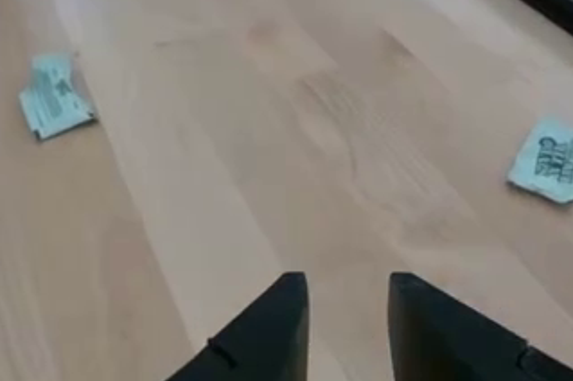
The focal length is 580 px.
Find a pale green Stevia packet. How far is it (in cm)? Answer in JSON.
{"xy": [550, 164], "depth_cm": 28.9}
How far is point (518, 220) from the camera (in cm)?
26.6
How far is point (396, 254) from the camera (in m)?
0.250
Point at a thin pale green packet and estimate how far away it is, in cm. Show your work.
Location: (56, 108)
Endpoints: (23, 109), (74, 84)
Span in the image = √((74 − 23)² + (109 − 84)²) = 57 px
Real span ≈ 3.0 cm
Distance from the camera = focal length × real span ÷ span in the image = 580 × 3.0 ÷ 57 = 30.5 cm
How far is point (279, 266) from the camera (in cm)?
24.3
